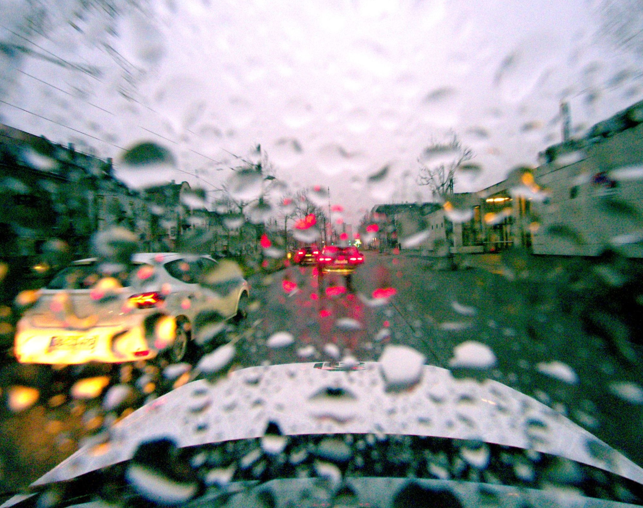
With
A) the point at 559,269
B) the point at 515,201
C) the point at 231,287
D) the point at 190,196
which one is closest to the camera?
the point at 231,287

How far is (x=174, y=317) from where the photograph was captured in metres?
4.00

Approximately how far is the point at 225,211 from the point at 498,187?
34973 millimetres

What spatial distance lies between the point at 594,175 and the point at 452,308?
811 cm

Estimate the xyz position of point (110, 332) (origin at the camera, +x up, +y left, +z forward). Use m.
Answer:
(-0.78, 2.14, 3.32)

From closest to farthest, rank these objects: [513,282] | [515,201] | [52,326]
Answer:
[52,326]
[513,282]
[515,201]

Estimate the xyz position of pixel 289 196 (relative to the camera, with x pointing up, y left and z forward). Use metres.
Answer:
(5.45, 3.00, 29.97)

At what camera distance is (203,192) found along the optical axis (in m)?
21.9

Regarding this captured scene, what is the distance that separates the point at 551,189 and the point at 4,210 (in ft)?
171

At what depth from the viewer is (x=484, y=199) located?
27346mm

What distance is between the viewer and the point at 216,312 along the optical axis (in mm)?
5257

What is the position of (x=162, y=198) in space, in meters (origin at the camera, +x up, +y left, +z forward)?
(11.50, 33.34, 66.80)

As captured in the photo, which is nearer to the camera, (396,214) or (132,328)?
(132,328)

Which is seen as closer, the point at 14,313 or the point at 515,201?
the point at 14,313

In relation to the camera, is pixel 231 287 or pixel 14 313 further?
pixel 14 313

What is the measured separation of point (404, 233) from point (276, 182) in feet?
109

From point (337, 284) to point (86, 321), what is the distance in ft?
28.7

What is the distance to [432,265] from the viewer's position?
60.3 ft

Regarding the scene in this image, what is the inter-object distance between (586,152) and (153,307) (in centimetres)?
1333

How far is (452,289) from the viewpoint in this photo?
928 cm

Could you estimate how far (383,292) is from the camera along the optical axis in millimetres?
11174

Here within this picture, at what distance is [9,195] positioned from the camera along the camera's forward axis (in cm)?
3657

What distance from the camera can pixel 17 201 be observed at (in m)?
37.4
